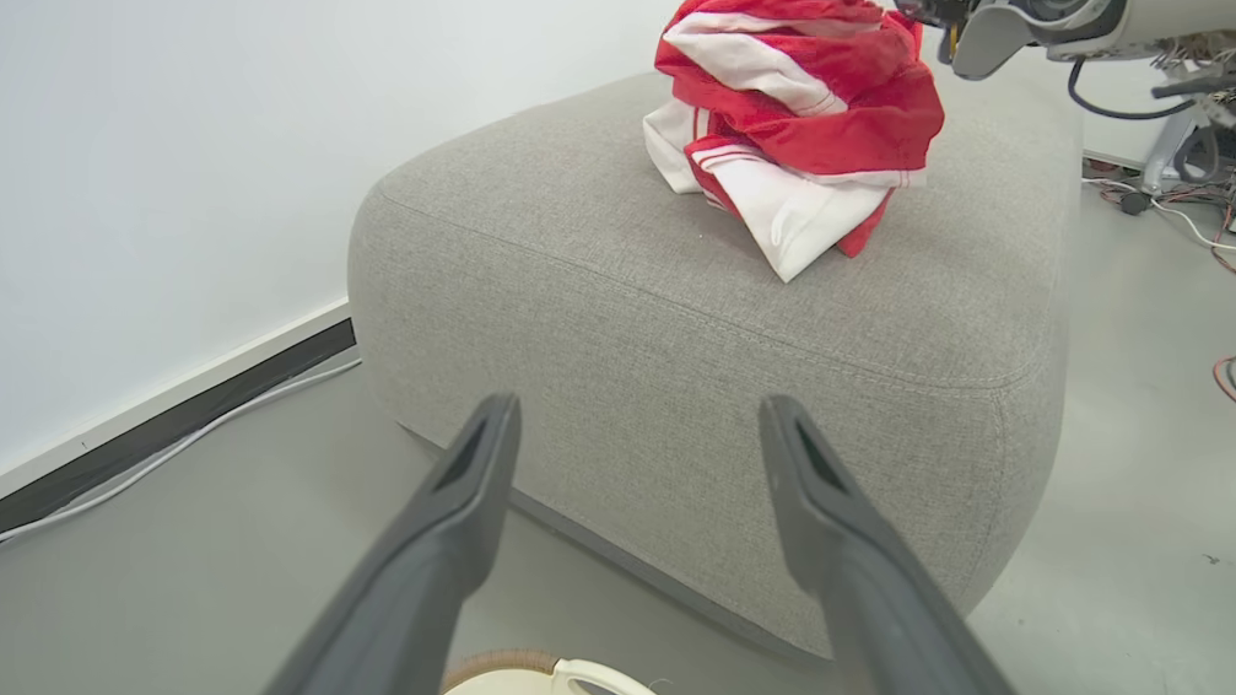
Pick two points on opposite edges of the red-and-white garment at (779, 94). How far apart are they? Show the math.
True size ≈ 15.9 cm
Opposite edges: (679, 11), (892, 188)
Apparent size = √((892 − 679)² + (188 − 11)²) = 277 px
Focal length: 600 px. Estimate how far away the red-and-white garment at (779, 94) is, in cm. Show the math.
Depth = focal length × true size ÷ apparent size = 600 × 15.9 ÷ 277 = 34.4 cm
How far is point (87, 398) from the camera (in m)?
0.570
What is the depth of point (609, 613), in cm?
53.8
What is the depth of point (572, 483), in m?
0.451
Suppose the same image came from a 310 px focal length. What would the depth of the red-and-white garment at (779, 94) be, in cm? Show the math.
Depth = focal length × true size ÷ apparent size = 310 × 15.9 ÷ 277 = 17.8 cm
